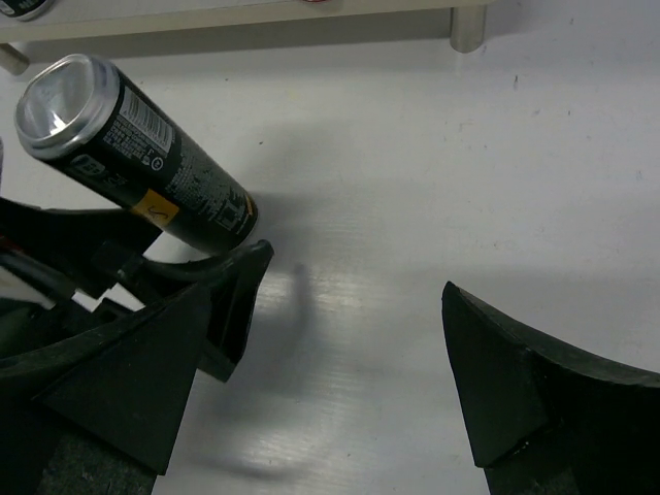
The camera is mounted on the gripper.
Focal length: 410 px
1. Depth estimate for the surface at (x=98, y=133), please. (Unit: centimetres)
approx. 17.7 cm
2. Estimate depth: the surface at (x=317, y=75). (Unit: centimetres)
approx. 32.8 cm
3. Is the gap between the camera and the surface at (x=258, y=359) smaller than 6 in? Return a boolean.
false
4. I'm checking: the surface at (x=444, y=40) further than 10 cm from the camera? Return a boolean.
true
